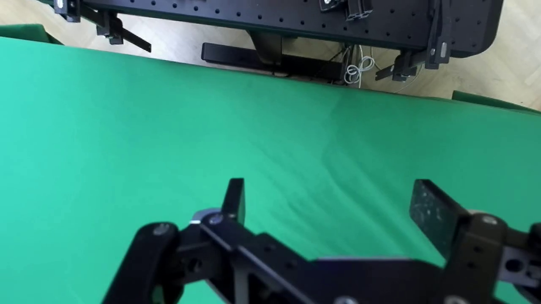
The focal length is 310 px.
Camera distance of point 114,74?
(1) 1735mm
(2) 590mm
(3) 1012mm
2
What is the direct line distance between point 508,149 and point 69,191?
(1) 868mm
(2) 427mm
1
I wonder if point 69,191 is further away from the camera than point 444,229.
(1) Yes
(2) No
1
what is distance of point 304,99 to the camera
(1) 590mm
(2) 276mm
1
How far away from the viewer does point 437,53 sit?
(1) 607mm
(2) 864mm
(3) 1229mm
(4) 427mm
4
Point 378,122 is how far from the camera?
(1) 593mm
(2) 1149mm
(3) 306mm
1
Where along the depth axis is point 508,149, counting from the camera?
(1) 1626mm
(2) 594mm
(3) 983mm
2
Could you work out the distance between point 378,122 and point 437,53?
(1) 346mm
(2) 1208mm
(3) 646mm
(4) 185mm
4
